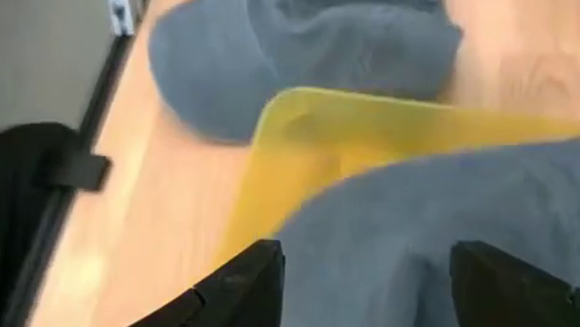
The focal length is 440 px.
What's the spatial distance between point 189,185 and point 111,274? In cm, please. 7.7
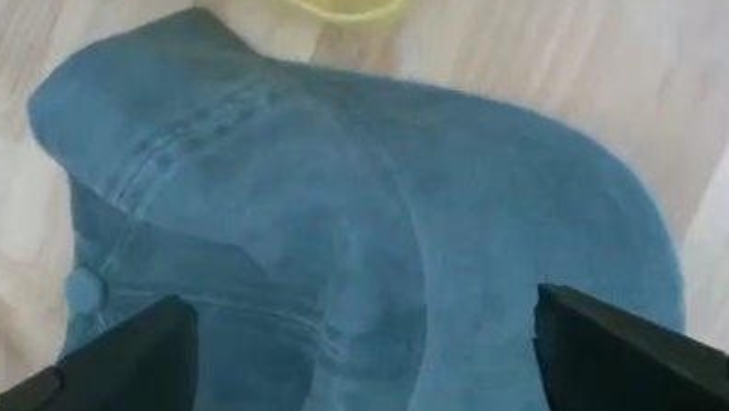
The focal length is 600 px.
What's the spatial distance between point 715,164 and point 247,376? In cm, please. 18.1
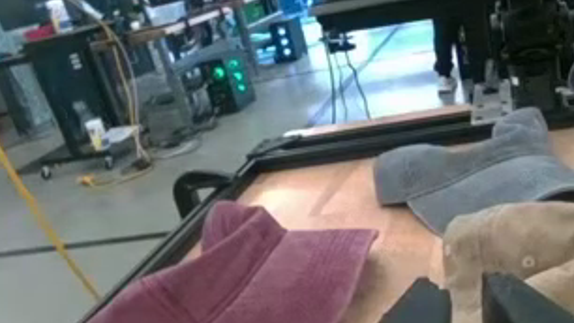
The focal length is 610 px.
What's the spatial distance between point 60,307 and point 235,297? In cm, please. 249.3
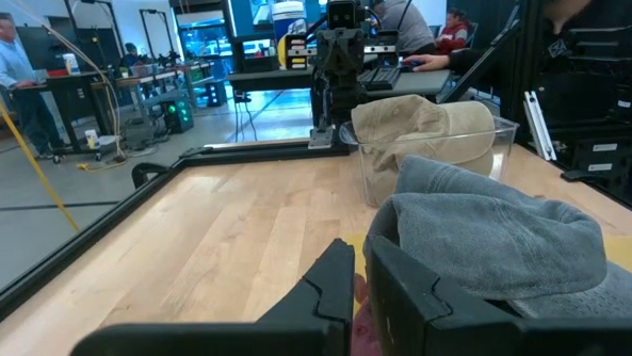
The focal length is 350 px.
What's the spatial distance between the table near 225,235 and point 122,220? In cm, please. 20.6
